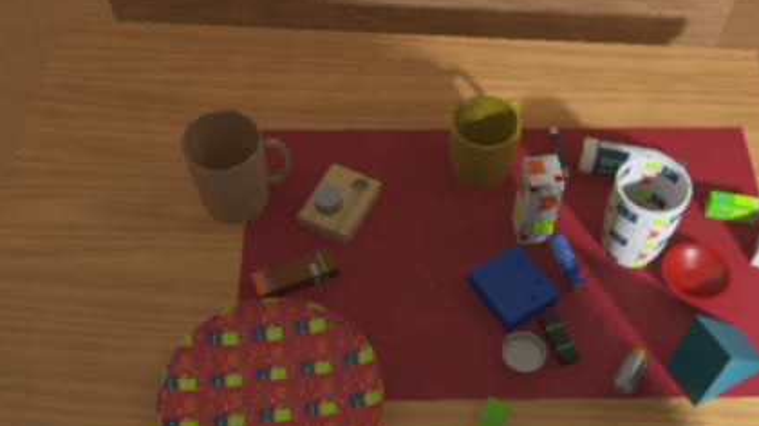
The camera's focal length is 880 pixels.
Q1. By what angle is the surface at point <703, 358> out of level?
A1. 90°

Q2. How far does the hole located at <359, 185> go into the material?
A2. 0.012 meters

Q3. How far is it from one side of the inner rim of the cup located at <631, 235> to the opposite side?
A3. 0.078 meters

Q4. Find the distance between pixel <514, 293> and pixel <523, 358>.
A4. 0.077 meters

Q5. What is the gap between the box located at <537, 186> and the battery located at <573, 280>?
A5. 0.008 meters

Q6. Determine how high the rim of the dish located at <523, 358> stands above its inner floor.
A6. 0.010 meters

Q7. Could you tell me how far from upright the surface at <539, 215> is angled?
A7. 0°

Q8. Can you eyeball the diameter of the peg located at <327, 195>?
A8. 0.035 meters

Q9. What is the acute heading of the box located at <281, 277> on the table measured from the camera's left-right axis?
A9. 22°

